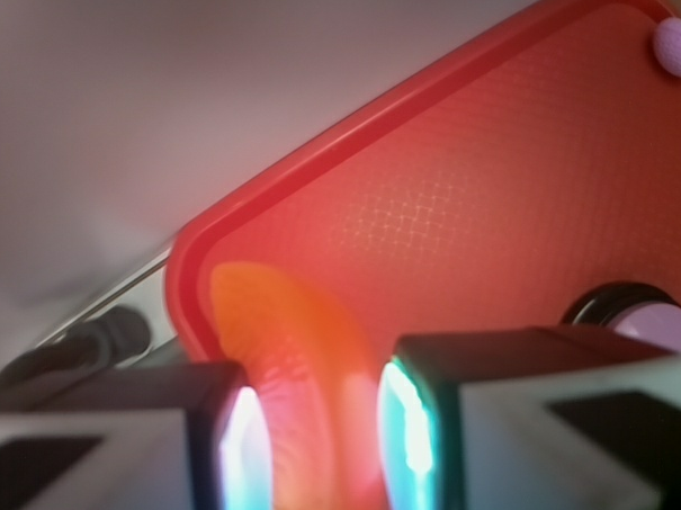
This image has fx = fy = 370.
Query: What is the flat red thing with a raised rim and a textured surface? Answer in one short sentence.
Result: It is a red plastic tray.
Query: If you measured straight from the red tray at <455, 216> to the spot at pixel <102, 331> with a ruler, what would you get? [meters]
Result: 0.244
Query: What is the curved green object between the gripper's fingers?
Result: The curved object there is orange, not green.
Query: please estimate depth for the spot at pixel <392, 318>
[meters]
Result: 0.235
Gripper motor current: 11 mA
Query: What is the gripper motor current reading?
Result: 11 mA
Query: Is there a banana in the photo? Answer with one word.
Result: No
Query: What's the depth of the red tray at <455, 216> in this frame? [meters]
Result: 0.231
